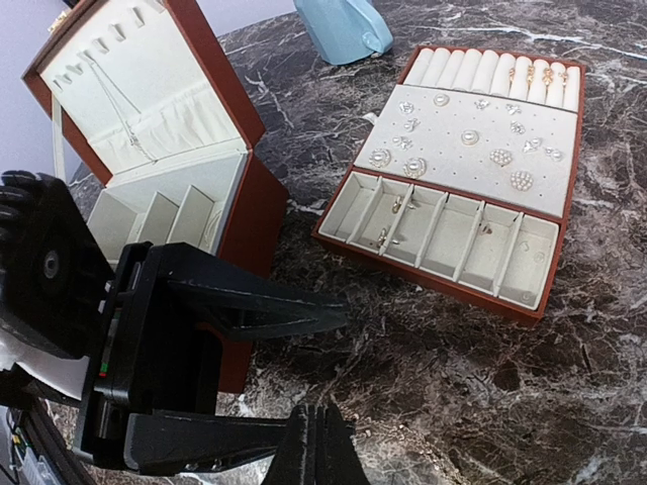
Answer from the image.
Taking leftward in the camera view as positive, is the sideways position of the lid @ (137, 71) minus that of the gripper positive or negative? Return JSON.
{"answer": "positive"}
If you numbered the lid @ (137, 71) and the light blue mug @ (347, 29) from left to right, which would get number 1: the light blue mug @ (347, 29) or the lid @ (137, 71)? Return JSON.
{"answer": "the lid"}
